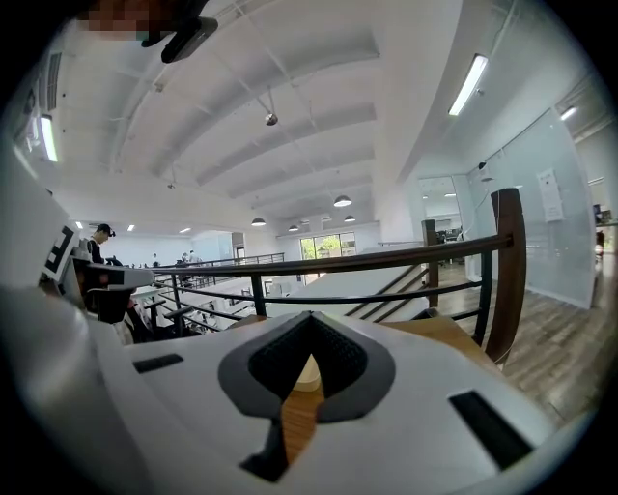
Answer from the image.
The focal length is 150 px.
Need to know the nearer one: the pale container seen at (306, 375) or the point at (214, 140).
pale container seen at (306, 375)

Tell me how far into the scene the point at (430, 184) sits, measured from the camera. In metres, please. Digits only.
3.110

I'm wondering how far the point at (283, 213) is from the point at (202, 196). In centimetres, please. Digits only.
342.6

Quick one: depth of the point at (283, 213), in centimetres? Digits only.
636.2

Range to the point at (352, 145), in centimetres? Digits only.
377.8

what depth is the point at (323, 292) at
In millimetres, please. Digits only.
2447

